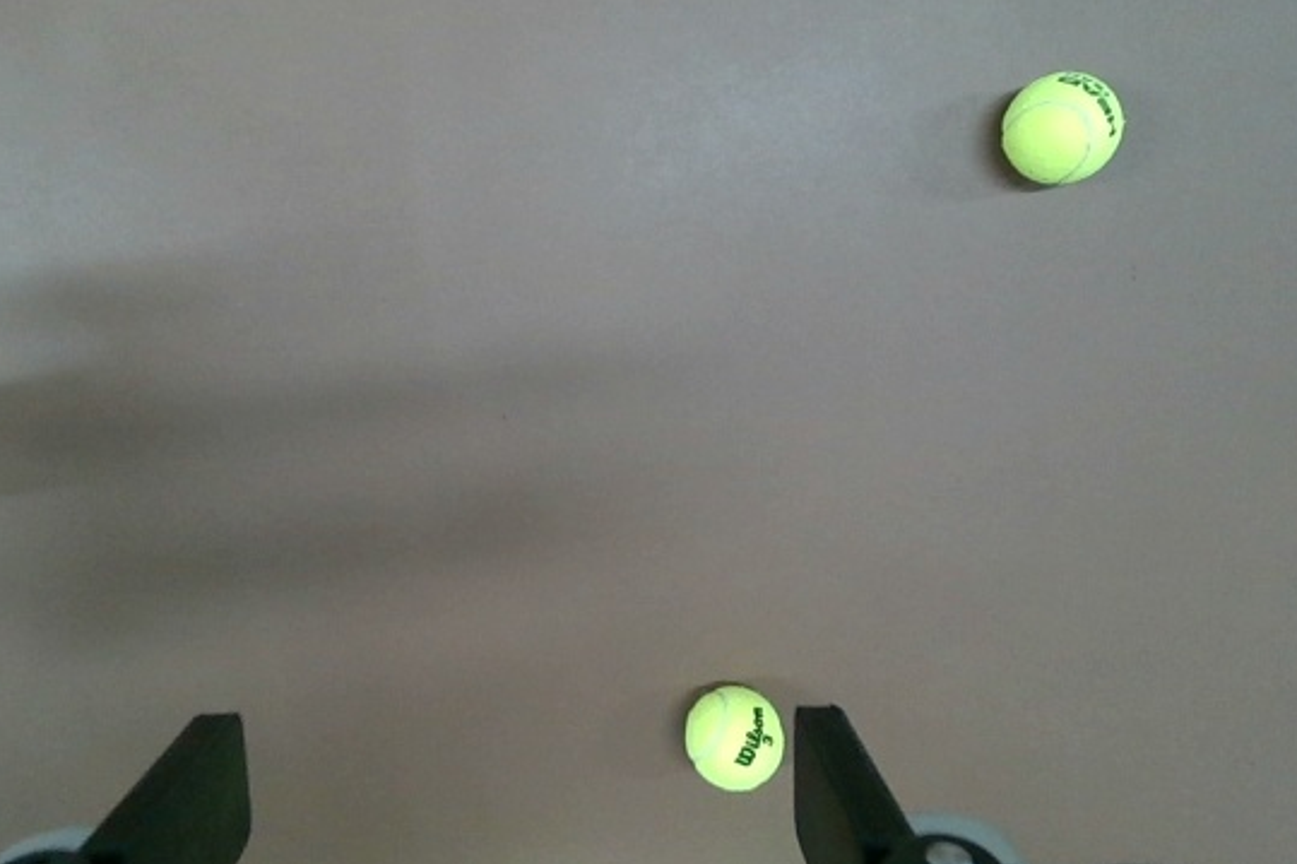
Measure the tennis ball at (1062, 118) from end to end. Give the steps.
Actual span ≈ 6.5 cm
Edges: (1062, 73), (1062, 184)
Apparent span = 184 − 73 = 111 px
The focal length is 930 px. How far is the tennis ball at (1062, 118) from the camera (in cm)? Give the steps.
Depth = focal length × actual span / apparent span = 930 × 6.5 / 111 = 54.5 cm
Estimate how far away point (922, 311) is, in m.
0.625
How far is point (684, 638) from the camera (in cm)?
67.4
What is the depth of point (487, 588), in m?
0.674
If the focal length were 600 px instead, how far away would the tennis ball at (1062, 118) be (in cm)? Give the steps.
Depth = focal length × actual span / apparent span = 600 × 6.5 / 111 = 35.1 cm
